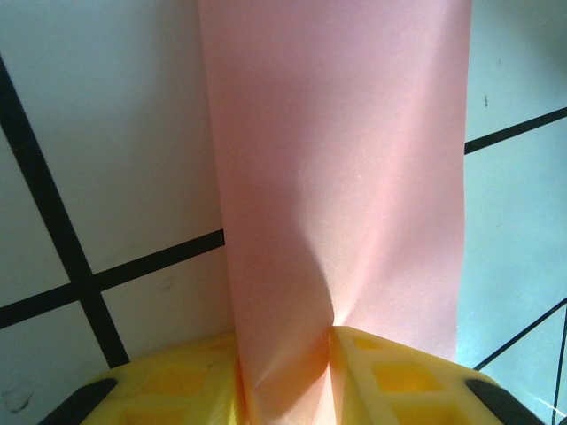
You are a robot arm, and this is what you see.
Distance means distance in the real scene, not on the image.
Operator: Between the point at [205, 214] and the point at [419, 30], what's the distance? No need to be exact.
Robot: 7 centimetres
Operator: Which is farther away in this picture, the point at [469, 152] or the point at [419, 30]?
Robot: The point at [469, 152]
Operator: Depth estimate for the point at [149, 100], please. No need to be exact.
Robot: 7 centimetres
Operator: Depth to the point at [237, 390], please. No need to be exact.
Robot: 8 centimetres
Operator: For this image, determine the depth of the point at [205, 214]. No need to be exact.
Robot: 8 centimetres
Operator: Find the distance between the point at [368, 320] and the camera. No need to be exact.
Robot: 11 centimetres
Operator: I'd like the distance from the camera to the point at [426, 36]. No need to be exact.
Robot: 9 centimetres
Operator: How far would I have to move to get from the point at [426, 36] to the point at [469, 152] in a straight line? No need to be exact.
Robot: 4 centimetres
